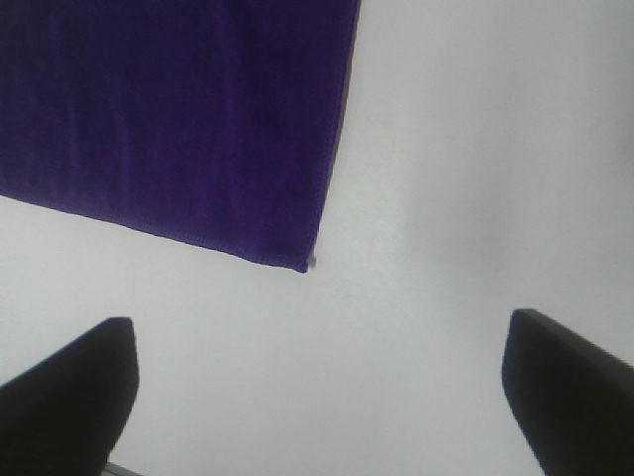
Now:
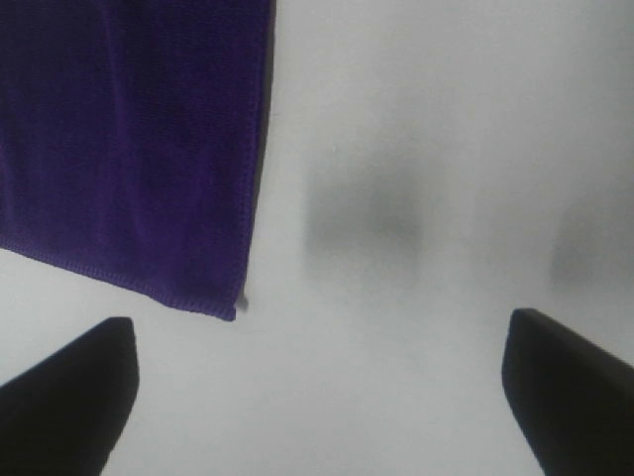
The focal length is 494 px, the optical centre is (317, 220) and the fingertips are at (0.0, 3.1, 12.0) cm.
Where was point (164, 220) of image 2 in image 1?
[255, 197]
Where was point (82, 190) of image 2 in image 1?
[189, 176]
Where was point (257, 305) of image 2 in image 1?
[324, 262]
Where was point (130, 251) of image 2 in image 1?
[224, 222]
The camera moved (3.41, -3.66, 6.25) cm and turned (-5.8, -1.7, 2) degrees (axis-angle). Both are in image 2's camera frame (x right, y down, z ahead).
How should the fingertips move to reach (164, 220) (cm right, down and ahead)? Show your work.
Match in image 1: (255, 197)
Lens distortion: small
With the camera's turn undone = (255, 197) rotated by (5.8, 1.7, -2) degrees = (268, 149)
Shift in x = 268 - 164 = 104 px
Pixels from centre = 268 - 317 = -49 px
Depth = (focal length * move right - pixels from centre * move ahead) / shift = (494 * 3.41 - (-49) * 6.25) / 104 = (1684.54 - (-306.25)) / 104 = 1990.79 / 104 = 19.1 cm
Right of the camera = (x - centre x) * depth / focal length = (164 - 317) * 19.1 / 494 = -5.9 cm
Down from the camera = (y - centre y) * depth / focal length = (220 - 220) * 19.1 / 494 = 0.0 cm
From the fingertips = (right, down, depth) - fingertips = (-5.9, 0.0, 19.1) - (0.0, 3.1, 12.0) = (-5.9, -3.1, 7.1) cm
If I closed now, would that point be between the fingertips? no
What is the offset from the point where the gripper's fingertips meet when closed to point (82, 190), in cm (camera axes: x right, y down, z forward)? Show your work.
Match in image 1: (189, 176)
Lens distortion: small
With the camera's turn undone = (189, 176) rotated by (5.8, 1.7, -2) degrees = (201, 130)
Shift in x = 201 - 82 = 119 px
Pixels from centre = 201 - 317 = -116 px
Depth = (focal length * move right - pixels from centre * move ahead) / shift = (494 * 3.41 - (-116) * 6.25) / 119 = (1684.54 - (-725)) / 119 = 2409.54 / 119 = 20.2 cm
Right of the camera = (x - centre x) * depth / focal length = (82 - 317) * 20.2 / 494 = -9.6 cm
Down from the camera = (y - centre y) * depth / focal length = (190 - 220) * 20.2 / 494 = -1.2 cm
From the fingertips = (right, down, depth) - fingertips = (-9.6, -1.2, 20.2) - (0.0, 3.1, 12.0) = (-9.6, -4.3, 8.2) cm
If I closed now, would that point be between the fingertips? no
